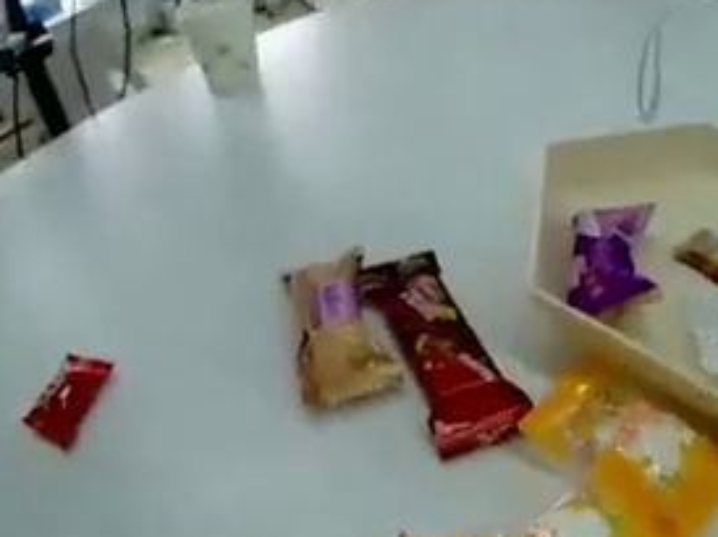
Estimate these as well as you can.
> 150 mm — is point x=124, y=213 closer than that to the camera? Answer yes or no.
No.
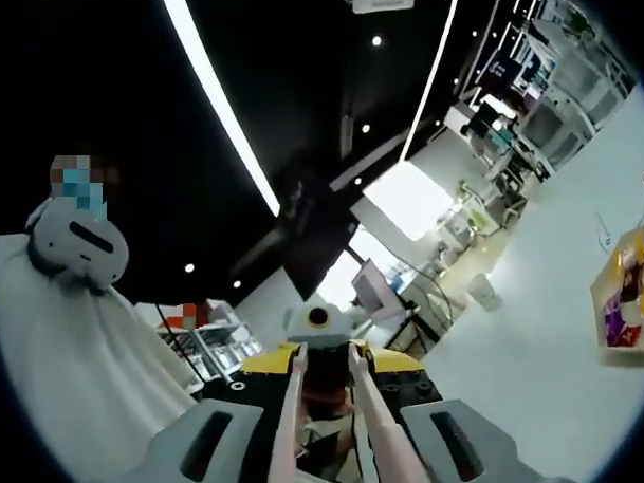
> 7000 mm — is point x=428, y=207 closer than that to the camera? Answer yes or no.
Yes.
